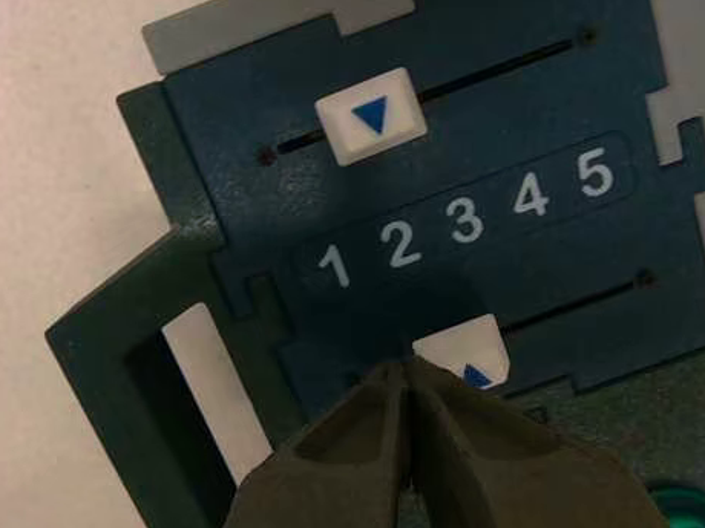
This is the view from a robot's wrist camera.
<question>From the viewpoint of this shot, is the spot at pixel (x=655, y=35) under 80 mm away?</question>
<answer>No.</answer>
<question>Which one is closer to the lens, the twin top slider knob at (x=374, y=115) or the spot at pixel (x=88, y=270), in this image?</question>
<answer>twin top slider knob at (x=374, y=115)</answer>
<question>Check whether the distance from the camera to the spot at pixel (x=653, y=369) is below 89 mm.</question>
<answer>No.</answer>
<question>Is the spot at pixel (x=333, y=45) located more distant from the camera compared to the spot at pixel (x=8, y=441)?</question>
<answer>No.</answer>
<question>Work out whether the spot at pixel (x=543, y=322) or the spot at pixel (x=333, y=527) is the more distant one.</question>
<answer>spot at pixel (x=543, y=322)</answer>
